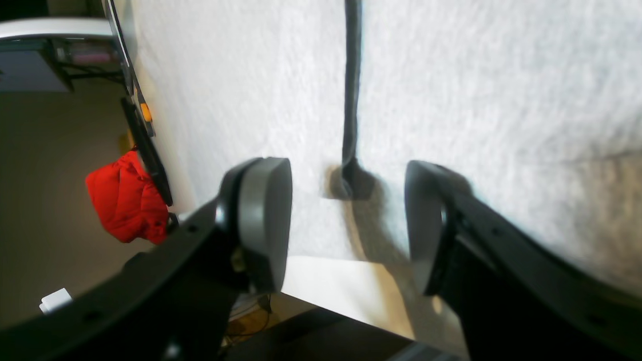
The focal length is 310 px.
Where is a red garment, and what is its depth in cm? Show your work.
Position in the image: (126, 197)
Edge pixels: (107, 164), (147, 239)
Apparent span = sqrt((147 - 107)^2 + (239 - 164)^2) = 85 px
Physical span: about 50.3 cm
Depth = focal length * physical span / apparent span = 310 * 50.3 / 85 = 183.4 cm
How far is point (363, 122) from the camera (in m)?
0.13
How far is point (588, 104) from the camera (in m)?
0.07
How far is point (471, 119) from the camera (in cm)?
9.1
